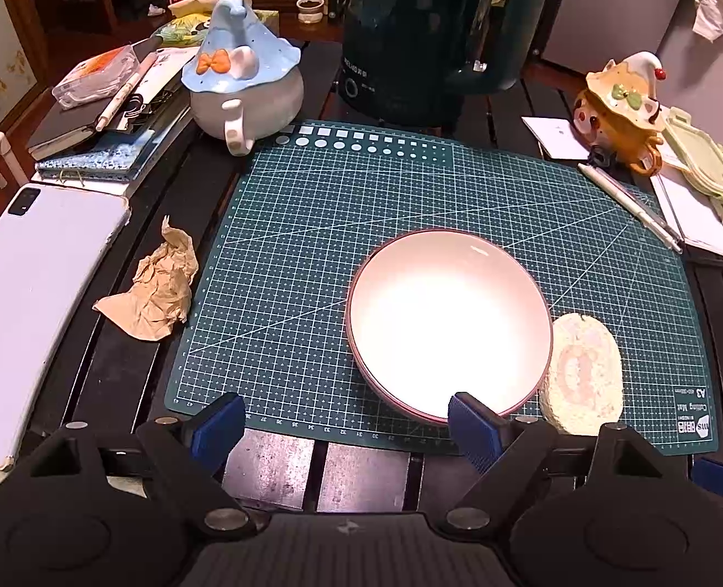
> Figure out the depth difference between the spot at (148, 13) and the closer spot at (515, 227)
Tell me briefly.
It's 125.4 cm farther away.
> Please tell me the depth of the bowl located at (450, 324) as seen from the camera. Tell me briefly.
Approximately 21.7 cm.
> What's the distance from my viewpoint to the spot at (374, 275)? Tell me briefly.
Approximately 22.0 cm.
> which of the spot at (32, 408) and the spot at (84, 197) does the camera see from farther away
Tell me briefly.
The spot at (84, 197) is the farther one.
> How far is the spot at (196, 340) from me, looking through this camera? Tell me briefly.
Depth: 25.7 cm.
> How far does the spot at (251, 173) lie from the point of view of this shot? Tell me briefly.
Looks like 33.5 cm.
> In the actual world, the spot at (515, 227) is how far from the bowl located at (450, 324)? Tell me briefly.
Roughly 15.6 cm in a straight line.
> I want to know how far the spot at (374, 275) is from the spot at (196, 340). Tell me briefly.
Straight line: 12.9 cm.
